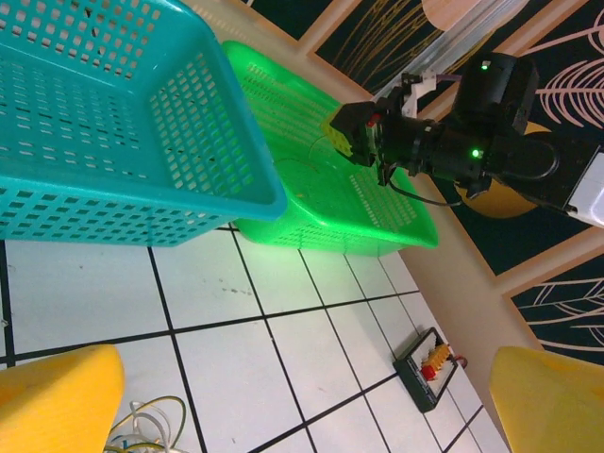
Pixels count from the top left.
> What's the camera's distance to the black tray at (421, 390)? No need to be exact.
The distance from the camera to the black tray at (421, 390) is 45 cm.
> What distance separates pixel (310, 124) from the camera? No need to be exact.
From the lens, pixel (310, 124) is about 59 cm away.
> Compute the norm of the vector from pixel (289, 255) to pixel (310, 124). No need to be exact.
Pixel (310, 124) lies at a distance from pixel (289, 255) of about 25 cm.
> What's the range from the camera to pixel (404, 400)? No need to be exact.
Relative to the camera, pixel (404, 400) sits at a depth of 44 cm.
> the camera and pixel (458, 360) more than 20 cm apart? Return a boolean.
true
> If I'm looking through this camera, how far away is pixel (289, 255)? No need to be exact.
Looking through the camera, pixel (289, 255) is about 44 cm away.
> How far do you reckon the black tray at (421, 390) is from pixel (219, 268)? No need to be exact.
The black tray at (421, 390) and pixel (219, 268) sit about 29 cm from each other.
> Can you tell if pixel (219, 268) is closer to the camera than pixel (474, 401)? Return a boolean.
true
